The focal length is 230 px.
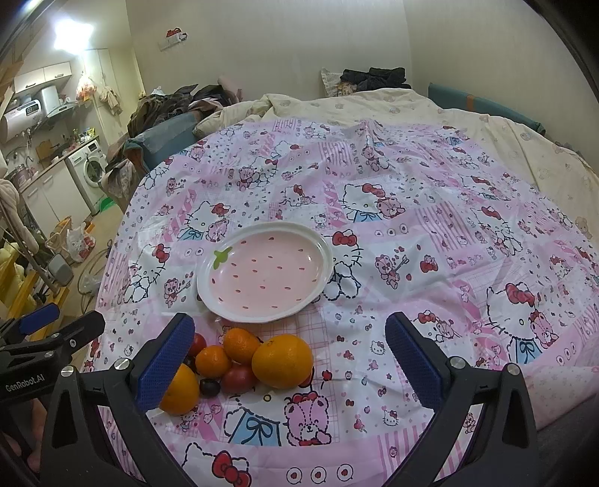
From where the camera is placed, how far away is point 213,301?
0.292 m

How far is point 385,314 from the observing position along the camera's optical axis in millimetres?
263

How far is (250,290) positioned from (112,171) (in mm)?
808

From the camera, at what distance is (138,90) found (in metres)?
2.344

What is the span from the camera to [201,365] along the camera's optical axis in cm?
22.0

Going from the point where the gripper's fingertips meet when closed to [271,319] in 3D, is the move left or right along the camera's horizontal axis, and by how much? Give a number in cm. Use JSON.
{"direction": "left", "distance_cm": 2.2}

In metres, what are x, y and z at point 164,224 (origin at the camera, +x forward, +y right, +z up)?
(0.434, -0.263, 0.053)

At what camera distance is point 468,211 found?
34.0cm

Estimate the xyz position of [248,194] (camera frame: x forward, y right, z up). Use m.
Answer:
(0.503, -0.093, 0.122)

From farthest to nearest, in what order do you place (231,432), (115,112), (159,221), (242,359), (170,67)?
(115,112) > (170,67) > (159,221) > (242,359) > (231,432)

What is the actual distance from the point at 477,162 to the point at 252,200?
26.35 inches

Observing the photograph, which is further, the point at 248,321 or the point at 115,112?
the point at 115,112

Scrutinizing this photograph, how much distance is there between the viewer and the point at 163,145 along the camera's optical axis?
1.848 ft

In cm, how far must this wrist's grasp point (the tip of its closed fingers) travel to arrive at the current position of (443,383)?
9.0

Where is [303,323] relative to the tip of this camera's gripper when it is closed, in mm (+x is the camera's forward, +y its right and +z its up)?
(138, 15, -52)

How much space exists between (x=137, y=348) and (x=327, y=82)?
1.723 meters

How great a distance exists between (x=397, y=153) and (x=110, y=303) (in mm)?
766

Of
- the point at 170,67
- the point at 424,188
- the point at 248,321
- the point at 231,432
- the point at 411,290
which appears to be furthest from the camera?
the point at 170,67

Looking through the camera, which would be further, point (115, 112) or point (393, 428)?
point (115, 112)

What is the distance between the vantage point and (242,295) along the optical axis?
32.0 centimetres

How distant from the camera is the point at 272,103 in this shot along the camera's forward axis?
3.058ft

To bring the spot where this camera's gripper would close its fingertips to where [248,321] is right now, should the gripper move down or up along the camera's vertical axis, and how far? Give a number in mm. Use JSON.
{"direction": "down", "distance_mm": 45}

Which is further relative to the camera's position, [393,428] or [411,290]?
[411,290]

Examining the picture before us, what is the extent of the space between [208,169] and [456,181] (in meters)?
0.656

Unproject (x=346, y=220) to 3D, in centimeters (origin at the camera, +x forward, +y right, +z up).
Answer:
(39.5, 9.9, 5.1)

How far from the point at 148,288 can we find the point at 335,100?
1342mm

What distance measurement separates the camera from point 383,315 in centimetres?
26.4
